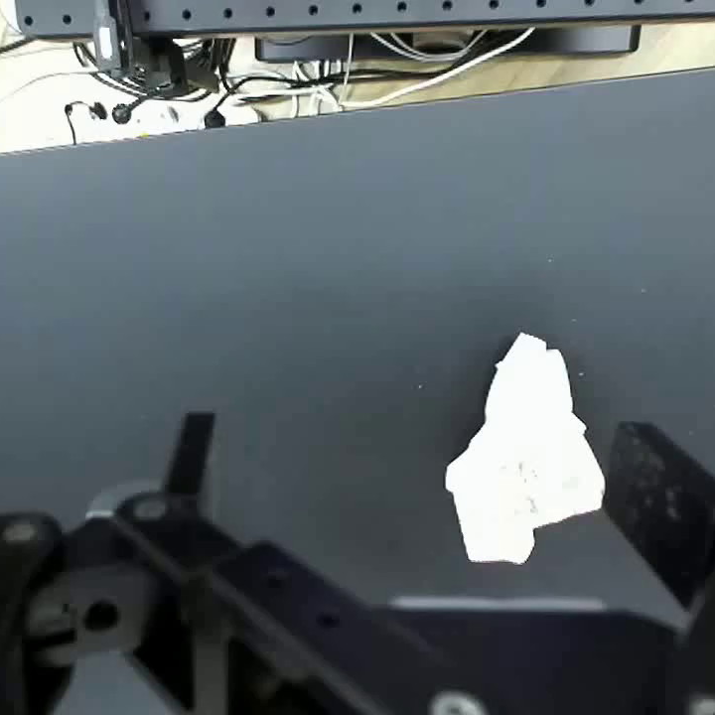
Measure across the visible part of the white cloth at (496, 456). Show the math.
Physical size ~ 11.2 cm
Opposite edges: (445, 474), (584, 427)
Apparent size = sqrt((584 - 445)**2 + (474 - 427)**2) = 147 px
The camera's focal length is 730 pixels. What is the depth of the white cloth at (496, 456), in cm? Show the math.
Depth = focal length * physical size / apparent size = 730 * 11.2 / 147 = 55.6 cm
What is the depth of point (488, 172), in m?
0.53
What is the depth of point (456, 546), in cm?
61.9
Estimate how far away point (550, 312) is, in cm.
54.8
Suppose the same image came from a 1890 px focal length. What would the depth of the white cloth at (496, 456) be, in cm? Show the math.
Depth = focal length * physical size / apparent size = 1890 * 11.2 / 147 = 144.0 cm
